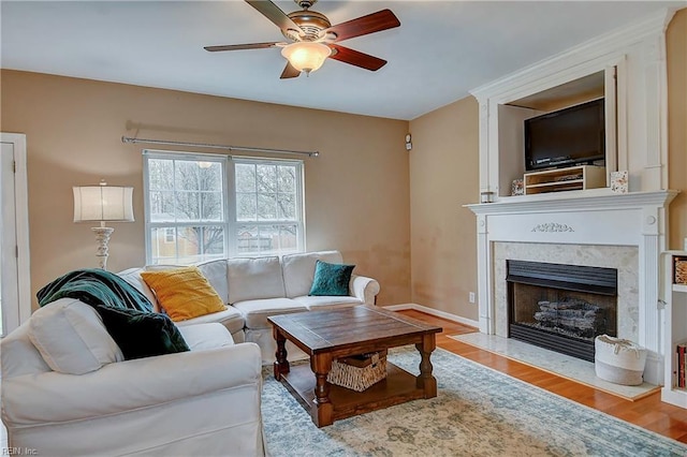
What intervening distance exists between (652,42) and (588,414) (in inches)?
102

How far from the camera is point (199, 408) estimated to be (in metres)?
1.71

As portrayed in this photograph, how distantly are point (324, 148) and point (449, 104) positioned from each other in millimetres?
1608

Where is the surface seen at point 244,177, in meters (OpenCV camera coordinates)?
(-1.14, -0.59, 4.48)

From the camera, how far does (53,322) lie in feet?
4.89

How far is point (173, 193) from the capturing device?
4.12m

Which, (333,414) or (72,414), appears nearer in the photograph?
(72,414)

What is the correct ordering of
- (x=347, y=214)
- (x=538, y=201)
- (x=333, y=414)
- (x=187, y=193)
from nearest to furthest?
(x=333, y=414), (x=538, y=201), (x=187, y=193), (x=347, y=214)

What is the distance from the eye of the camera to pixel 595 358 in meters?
3.00

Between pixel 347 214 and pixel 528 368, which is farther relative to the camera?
pixel 347 214

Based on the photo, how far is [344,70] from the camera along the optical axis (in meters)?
3.58

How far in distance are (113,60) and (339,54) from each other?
207 cm

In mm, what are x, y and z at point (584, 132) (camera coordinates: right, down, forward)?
(2050, -817, 3307)

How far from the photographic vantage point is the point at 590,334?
3387 mm

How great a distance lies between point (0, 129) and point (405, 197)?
4.41 meters

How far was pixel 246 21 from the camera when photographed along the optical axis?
2703 millimetres

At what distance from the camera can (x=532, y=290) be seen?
390 centimetres

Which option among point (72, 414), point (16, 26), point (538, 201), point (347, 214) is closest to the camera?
point (72, 414)

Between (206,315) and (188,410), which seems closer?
(188,410)

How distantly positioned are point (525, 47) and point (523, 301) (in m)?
2.39

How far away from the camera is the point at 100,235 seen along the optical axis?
332 cm

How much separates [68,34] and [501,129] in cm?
386

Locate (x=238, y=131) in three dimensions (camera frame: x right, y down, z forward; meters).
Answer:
(-1.18, -1.10, 4.40)
